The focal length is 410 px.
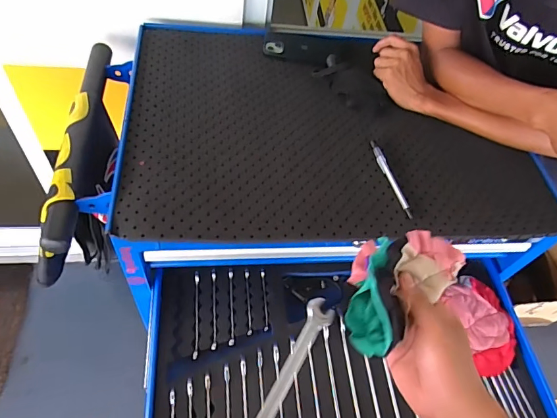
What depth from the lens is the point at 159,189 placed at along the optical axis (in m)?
0.556

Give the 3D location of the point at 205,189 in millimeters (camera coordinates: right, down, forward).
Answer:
(-102, -27, 569)

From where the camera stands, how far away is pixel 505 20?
2.123 ft

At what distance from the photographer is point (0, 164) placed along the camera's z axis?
1884 millimetres

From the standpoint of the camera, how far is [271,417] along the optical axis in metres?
0.310

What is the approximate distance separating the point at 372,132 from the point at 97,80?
502 millimetres

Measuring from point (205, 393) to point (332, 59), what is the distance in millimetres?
584

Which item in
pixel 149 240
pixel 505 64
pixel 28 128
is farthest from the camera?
pixel 28 128

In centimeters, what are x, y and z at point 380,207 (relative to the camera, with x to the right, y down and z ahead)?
(15.0, -0.2, 59.4)

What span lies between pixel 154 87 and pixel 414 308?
1.782 feet

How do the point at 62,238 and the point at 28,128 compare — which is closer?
the point at 62,238

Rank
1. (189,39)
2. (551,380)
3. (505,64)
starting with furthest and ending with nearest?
(551,380), (189,39), (505,64)

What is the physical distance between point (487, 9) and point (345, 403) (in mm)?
629

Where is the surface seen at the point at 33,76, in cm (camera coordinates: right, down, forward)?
(-55.3, -29.9, 91.6)

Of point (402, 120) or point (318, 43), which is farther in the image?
point (318, 43)

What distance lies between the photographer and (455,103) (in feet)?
2.294

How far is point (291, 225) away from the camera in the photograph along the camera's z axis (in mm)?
553

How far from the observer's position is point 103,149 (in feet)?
2.237

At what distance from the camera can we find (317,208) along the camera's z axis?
1.888ft

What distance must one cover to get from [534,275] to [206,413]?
5.215ft

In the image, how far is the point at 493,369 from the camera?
0.629 metres

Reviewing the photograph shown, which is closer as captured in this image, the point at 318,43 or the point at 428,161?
the point at 428,161

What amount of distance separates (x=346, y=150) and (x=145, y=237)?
0.337 metres
